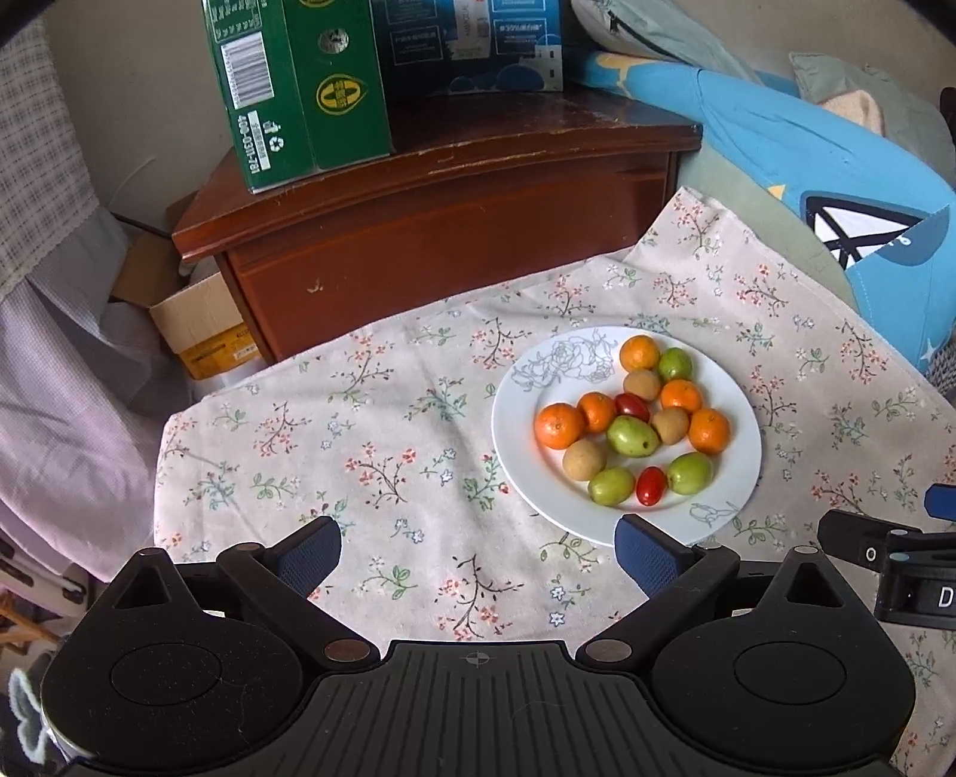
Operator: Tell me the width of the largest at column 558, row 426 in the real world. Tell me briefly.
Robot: Approximately 3.7 cm.
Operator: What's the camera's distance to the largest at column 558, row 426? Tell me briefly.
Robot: Roughly 29.6 cm.
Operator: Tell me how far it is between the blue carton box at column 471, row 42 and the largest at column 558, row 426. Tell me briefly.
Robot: Straight line: 49.4 cm.
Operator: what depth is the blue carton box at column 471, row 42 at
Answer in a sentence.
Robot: I'd estimate 41.8 cm.
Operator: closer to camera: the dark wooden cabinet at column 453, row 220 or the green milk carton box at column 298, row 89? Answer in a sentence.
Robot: The closer one is the green milk carton box.
